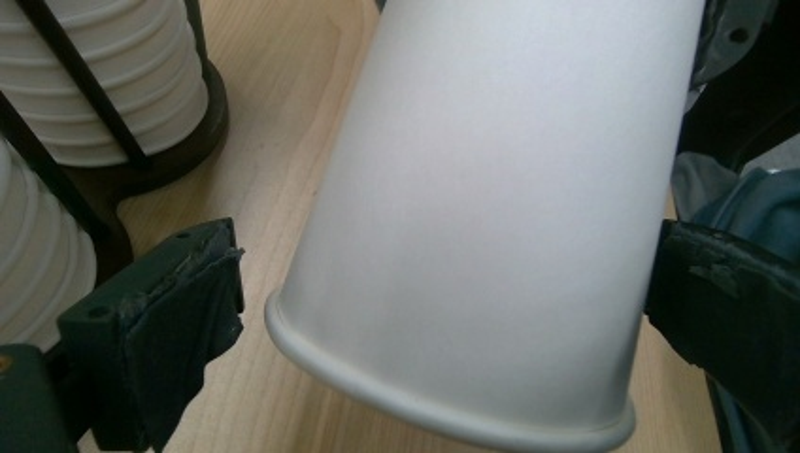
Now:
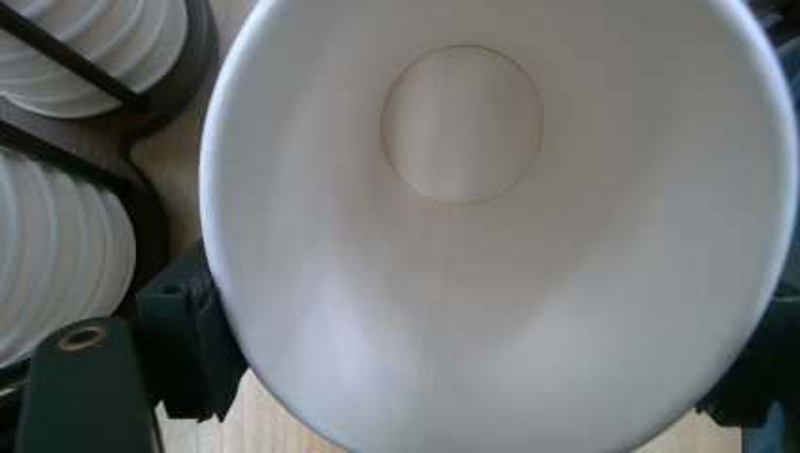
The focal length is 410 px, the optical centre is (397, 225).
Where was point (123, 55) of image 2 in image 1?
[146, 116]
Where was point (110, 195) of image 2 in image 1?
[85, 234]
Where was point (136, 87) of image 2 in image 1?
[146, 148]
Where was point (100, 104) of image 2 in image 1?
[107, 157]
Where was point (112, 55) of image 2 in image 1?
[137, 113]
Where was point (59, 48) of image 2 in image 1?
[98, 93]
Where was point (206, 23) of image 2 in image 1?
[221, 114]
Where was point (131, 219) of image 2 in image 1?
[97, 263]
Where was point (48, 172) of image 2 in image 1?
[40, 187]
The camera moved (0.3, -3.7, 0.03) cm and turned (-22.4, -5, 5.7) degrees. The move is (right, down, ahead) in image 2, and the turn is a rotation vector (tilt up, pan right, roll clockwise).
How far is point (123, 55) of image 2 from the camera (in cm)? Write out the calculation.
Same point in image 1: (146, 116)
Lens distortion: small
With the camera's turn undone = (146, 116) rotated by (22.4, 5, -5.7) degrees = (132, -44)
Disparity in y = -44 - 55 = -99 px
Pixels from centre = -44 - 225 = -269 px
Depth = (focal length * move down - pixels from centre * move ahead) / disparity = (410 * (-3.7) - (-269) * 0.03) / (-99) = (-1517 - (-8.07)) / (-99) = -1508.93 / (-99) = 15.2 cm
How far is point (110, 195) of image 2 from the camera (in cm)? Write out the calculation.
Same point in image 1: (85, 234)
Lens distortion: small
With the camera's turn undone = (85, 234) rotated by (22.4, 5, -5.7) degrees = (118, 102)
Disparity in y = 102 - 195 = -93 px
Pixels from centre = 102 - 225 = -123 px
Depth = (focal length * move down - pixels from centre * move ahead) / disparity = (410 * (-3.7) - (-123) * 0.03) / (-93) = (-1517 - (-3.69)) / (-93) = -1513.31 / (-93) = 16.3 cm
